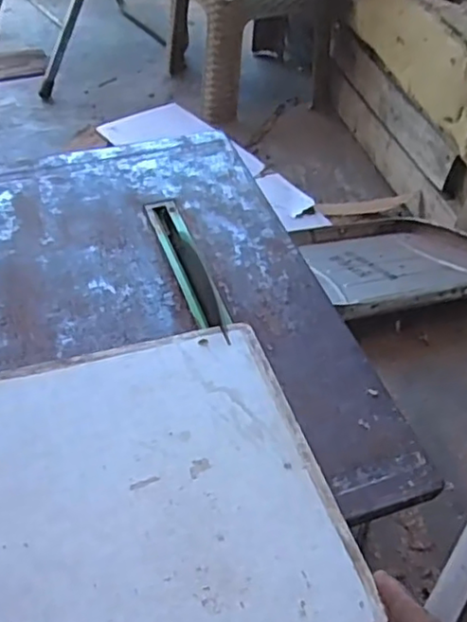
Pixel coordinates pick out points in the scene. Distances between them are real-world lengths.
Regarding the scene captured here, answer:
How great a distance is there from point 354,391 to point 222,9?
105.4 centimetres

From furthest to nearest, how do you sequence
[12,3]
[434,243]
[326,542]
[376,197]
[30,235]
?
[12,3] > [376,197] > [434,243] > [30,235] > [326,542]

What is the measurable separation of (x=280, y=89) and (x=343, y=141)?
10.29 inches

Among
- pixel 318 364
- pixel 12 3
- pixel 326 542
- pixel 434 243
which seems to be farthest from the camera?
pixel 12 3

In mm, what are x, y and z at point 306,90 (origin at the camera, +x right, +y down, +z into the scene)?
(176, -532, 1584)

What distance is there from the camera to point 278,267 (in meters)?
0.621

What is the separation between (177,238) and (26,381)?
218 mm

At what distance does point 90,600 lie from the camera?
399mm

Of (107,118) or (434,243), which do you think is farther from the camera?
(107,118)

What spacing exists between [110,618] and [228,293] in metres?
0.301

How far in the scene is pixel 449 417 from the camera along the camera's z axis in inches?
31.48

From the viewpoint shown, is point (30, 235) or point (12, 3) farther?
point (12, 3)

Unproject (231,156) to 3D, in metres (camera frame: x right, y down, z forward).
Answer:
(-0.002, -0.175, 0.739)

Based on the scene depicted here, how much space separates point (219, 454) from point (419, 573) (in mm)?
328

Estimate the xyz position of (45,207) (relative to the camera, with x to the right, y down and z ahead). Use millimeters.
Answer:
(-192, -105, 661)

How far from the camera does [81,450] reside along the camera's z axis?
47.0cm

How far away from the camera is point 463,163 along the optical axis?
1097mm

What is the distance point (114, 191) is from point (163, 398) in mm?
274

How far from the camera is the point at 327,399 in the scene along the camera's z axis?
0.526 m

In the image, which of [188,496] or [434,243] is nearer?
[188,496]

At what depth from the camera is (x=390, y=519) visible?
701mm

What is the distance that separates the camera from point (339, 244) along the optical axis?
1.157 meters

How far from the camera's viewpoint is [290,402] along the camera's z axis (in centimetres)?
52.0
